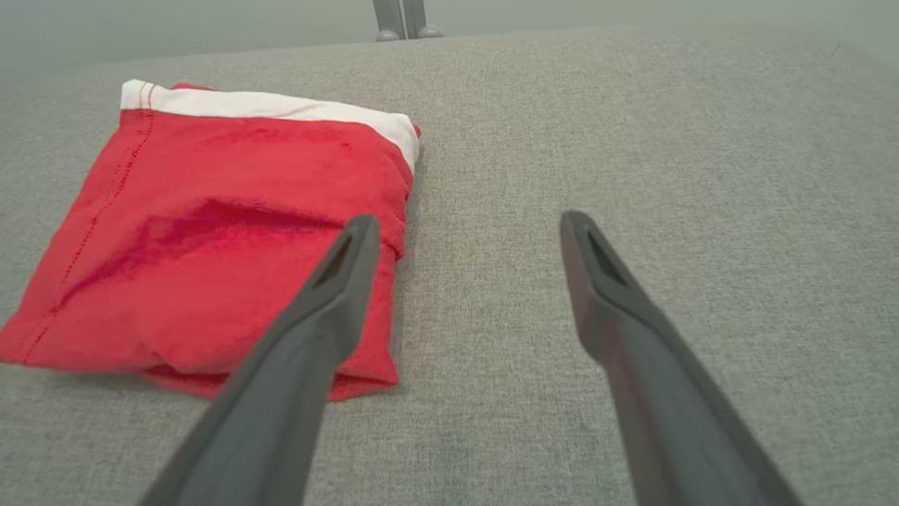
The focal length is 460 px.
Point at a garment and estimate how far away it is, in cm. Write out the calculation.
Position in the image: (235, 173)
Endpoints: (192, 392), (221, 92)
Apparent size = sqrt((221 - 192)^2 + (392 - 92)^2) = 301 px
Physical size: about 14.9 cm
Depth = focal length * physical size / apparent size = 460 * 14.9 / 301 = 22.8 cm
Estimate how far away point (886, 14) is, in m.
0.645
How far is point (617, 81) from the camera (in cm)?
33.5
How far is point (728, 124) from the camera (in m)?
0.290
